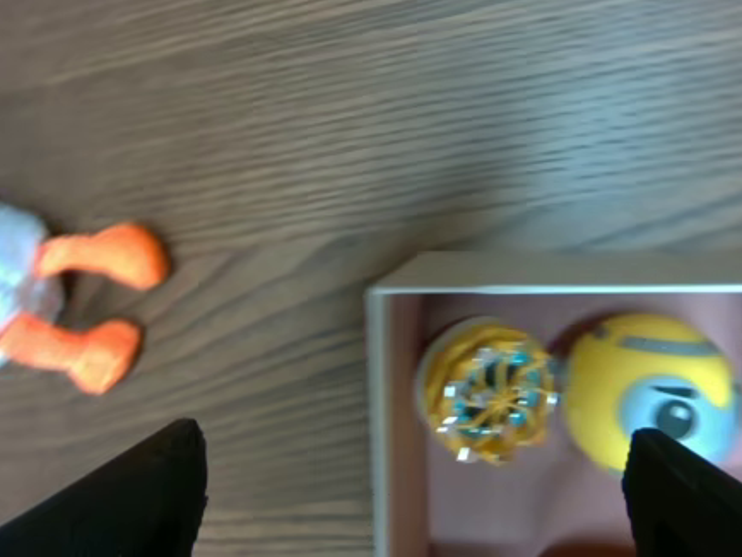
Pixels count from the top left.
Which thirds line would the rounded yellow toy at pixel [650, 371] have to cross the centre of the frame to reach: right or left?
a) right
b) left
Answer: b
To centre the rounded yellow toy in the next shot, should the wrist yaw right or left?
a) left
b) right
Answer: b
